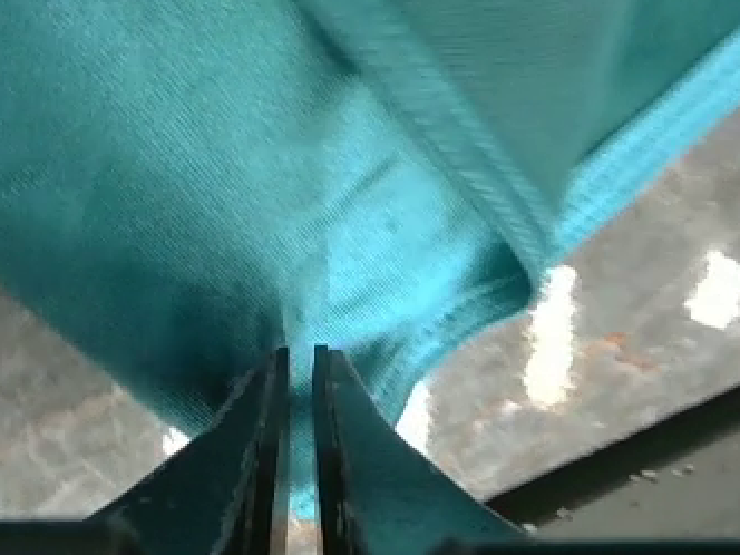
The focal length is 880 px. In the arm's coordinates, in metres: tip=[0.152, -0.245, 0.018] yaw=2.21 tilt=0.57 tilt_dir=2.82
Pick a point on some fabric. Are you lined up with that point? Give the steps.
Fabric: pixel (259, 39)
Where the gripper would land: (266, 332)
Error right in the image ≈ 0.003 m
Error up in the image ≈ 0.053 m
Image right, in the arm's axes = (cos(yaw), sin(yaw)) = (cos(2.21), sin(2.21)) = (-0.597, 0.803)
Image up, in the arm's axes = (-sin(yaw), cos(yaw)) = (-0.803, -0.597)
Move = error right · image right + error up · image up = 0.003 · (-0.597, 0.803) + 0.053 · (-0.803, -0.597) = (-0.044, -0.029) m
New position = tip + move = (0.152, -0.245) + (-0.044, -0.029) = (0.108, -0.274) m
Length of the move = √((-0.044)² + (-0.029)²) = 0.053 m
Lined up (within 0.02 m)? 0.053 ≥ 0.02, so no
